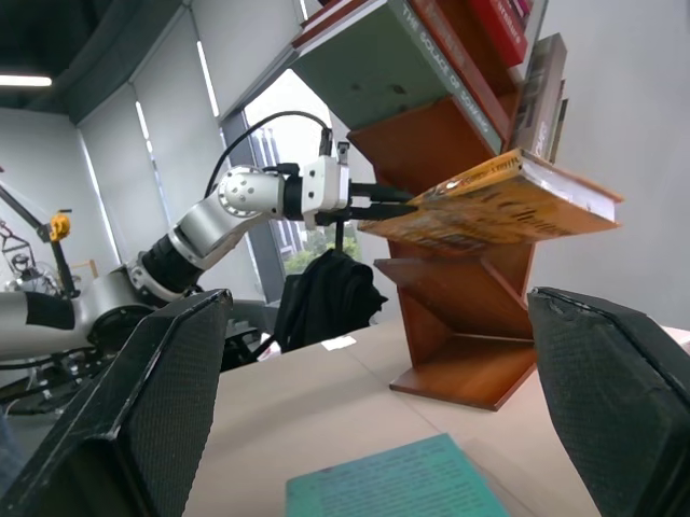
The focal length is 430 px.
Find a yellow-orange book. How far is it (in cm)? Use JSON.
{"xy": [513, 199], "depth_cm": 32.8}
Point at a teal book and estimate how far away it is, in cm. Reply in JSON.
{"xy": [425, 478], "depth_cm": 35.8}
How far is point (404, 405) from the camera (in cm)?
53.3
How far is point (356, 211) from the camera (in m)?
0.423
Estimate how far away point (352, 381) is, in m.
0.642
